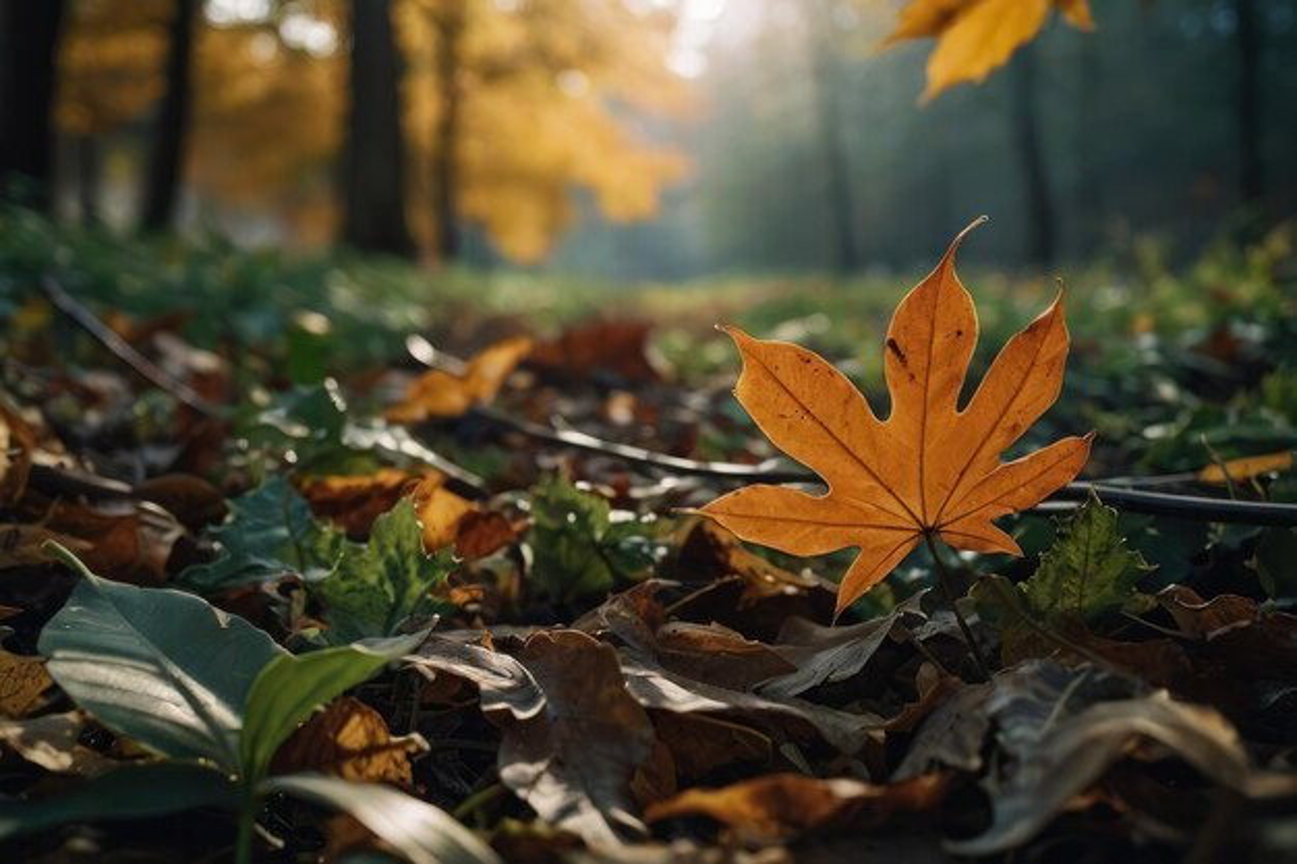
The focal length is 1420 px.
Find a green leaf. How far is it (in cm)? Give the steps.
Location: (156, 664)
Edge pixels: (56, 614), (241, 709)
Span in the image = sqrt((241 - 56)**2 + (709 - 614)**2) = 208 px
True span ~ 5.8 cm
Distance from the camera = focal length * true span / span in the image = 1420 * 5.8 / 208 = 39.6 cm
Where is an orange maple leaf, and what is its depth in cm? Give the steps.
Location: (908, 444)
Edge pixels: (709, 514), (1065, 361)
Span in the image = sqrt((1065 - 709)**2 + (514 - 361)**2) = 387 px
True span ~ 11.4 cm
Distance from the camera = focal length * true span / span in the image = 1420 * 11.4 / 387 = 41.8 cm
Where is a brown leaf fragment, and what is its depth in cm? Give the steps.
Location: (1101, 749)
Edge pixels: (947, 844), (1233, 732)
Span in the image = sqrt((1233 - 947)**2 + (844 - 732)**2) = 307 px
True span ~ 7.2 cm
Distance from the camera = focal length * true span / span in the image = 1420 * 7.2 / 307 = 33.3 cm
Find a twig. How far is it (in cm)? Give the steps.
Location: (127, 351)
Edge pixels: (42, 284), (220, 415)
Span in the image = sqrt((220 - 42)**2 + (415 - 284)**2) = 221 px
True span ~ 12.4 cm
Distance from the camera = focal length * true span / span in the image = 1420 * 12.4 / 221 = 79.7 cm
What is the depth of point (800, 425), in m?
0.420
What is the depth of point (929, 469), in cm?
42.1
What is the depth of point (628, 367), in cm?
116.2
